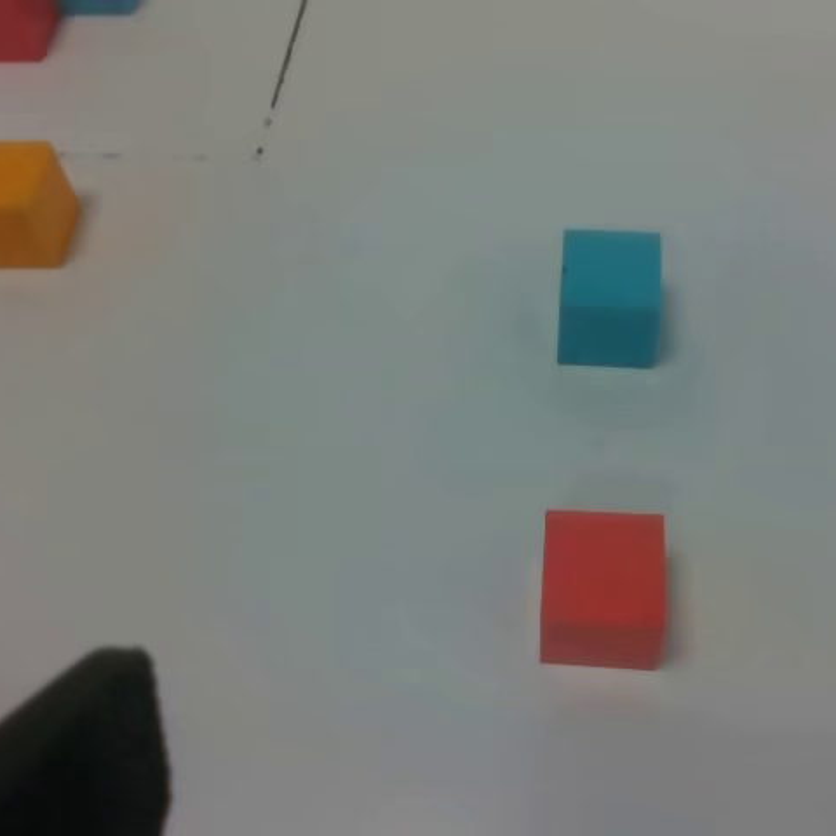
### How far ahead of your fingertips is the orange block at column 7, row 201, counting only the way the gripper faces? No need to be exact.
approx. 35 centimeters

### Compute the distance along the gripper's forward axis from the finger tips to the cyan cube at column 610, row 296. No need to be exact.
approx. 30 centimeters

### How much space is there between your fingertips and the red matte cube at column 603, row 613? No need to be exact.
approx. 23 centimeters

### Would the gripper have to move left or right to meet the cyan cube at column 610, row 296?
right

